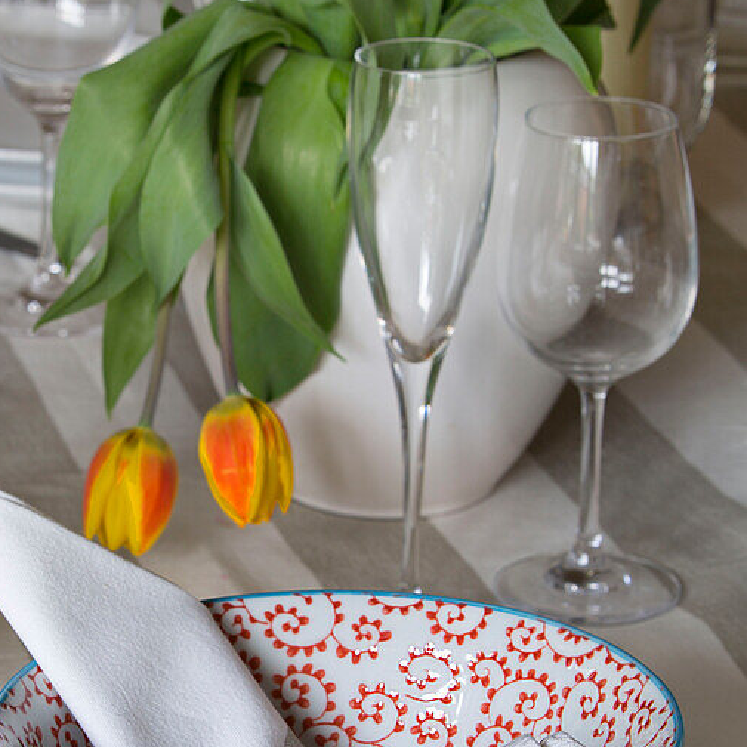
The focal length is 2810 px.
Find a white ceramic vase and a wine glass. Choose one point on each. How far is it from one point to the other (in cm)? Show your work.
White ceramic vase: at (468, 377), depth ≈ 109.9 cm
Wine glass: at (417, 215), depth ≈ 93.5 cm
Gap across the image ≈ 5.8 cm
Depth gap = 109.9 - 93.5 = 16.4 cm
Straight-line distance = sqrt(gap across the image^2 + depth gap^2) = sqrt(5.8^2 + 16.4^2) = 17.4 cm
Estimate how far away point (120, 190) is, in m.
1.059
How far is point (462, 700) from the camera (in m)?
0.825
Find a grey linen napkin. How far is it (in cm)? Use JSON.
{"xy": [228, 721], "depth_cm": 80.2}
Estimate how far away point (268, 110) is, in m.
1.059
